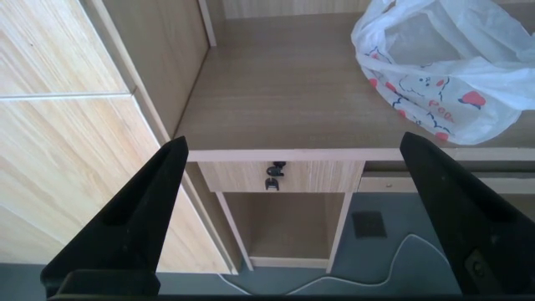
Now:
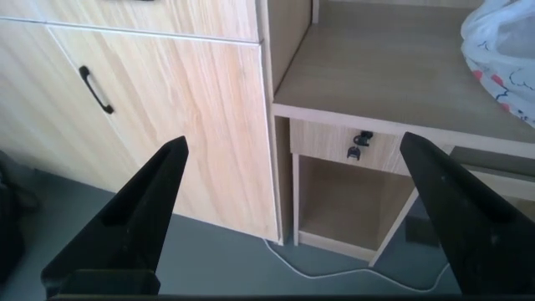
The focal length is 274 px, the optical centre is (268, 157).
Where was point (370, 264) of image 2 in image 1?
[327, 271]
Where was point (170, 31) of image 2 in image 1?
[20, 92]
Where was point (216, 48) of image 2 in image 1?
[84, 105]
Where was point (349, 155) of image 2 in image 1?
[268, 186]
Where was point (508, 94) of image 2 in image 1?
[401, 100]
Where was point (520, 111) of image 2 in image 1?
[414, 116]
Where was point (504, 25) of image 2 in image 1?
[389, 29]
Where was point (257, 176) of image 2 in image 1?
[184, 220]
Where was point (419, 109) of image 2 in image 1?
[324, 128]
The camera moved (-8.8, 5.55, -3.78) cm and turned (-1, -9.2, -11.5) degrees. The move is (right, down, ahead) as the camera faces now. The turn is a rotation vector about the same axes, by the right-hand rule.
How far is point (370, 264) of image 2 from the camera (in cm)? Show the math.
In image 1: (327, 271)
Lens distortion: small
Without the rotation = (327, 271) rotated by (1, 9.2, 11.5) degrees = (349, 284)
Shift in x = 349 - 370 = -21 px
Pixels from centre = 349 - 268 = 81 px
Depth = (focal length * move right - pixels from centre * move ahead) / shift = (274 * (-8.8) - 81 * (-3.78)) / (-21) = (-2411.2 - (-306.18)) / (-21) = -2105.02 / (-21) = 100.2 cm
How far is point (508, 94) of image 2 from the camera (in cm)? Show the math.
In image 1: (401, 100)
Lens distortion: small
Without the rotation = (401, 100) rotated by (1, 9.2, 11.5) degrees = (471, 124)
Shift in x = 471 - 508 = -37 px
Pixels from centre = 471 - 268 = 203 px
Depth = (focal length * move right - pixels from centre * move ahead) / shift = (274 * (-8.8) - 203 * (-3.78)) / (-37) = (-2411.2 - (-767.34)) / (-37) = -1643.86 / (-37) = 44.4 cm
